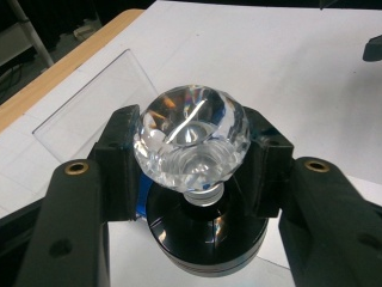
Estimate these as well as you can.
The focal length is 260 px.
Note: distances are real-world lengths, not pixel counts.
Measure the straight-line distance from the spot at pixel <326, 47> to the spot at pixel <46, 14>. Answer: 191.9 centimeters
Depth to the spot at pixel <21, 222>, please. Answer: 6.5 centimeters
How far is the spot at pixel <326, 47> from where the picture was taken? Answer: 39.9 centimeters
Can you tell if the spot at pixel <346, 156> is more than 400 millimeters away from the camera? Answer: no
